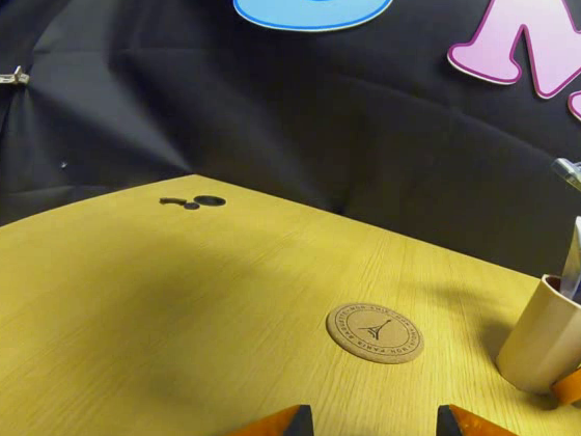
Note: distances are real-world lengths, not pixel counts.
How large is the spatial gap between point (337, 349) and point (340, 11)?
524 mm

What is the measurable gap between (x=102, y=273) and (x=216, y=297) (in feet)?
0.397

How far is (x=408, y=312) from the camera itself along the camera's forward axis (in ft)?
1.039

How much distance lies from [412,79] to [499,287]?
0.399 metres

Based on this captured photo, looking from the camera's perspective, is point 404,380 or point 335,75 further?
point 335,75

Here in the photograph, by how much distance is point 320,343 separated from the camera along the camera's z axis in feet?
0.814

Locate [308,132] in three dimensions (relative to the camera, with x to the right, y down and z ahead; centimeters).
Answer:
(2.4, -16.5, 55.1)

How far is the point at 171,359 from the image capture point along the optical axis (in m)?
0.201

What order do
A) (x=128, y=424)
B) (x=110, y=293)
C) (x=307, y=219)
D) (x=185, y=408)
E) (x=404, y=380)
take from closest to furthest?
(x=128, y=424)
(x=185, y=408)
(x=404, y=380)
(x=110, y=293)
(x=307, y=219)

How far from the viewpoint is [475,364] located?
237mm

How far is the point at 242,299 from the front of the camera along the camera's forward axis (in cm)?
29.1

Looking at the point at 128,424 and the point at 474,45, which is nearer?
the point at 128,424

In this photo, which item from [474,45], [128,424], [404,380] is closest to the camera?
[128,424]

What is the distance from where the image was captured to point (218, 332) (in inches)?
9.44

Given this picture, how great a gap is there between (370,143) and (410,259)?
222 mm

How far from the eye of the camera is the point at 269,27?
0.471 m

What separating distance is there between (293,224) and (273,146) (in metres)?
0.177

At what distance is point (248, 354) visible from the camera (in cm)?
22.2

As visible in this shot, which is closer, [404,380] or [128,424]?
[128,424]

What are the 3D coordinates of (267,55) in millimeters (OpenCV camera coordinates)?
(-58, -310, 503)

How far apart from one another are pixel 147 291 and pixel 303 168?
0.389 metres

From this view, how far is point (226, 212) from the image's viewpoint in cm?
50.4

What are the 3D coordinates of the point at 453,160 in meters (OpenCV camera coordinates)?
(0.252, -0.112, 0.476)
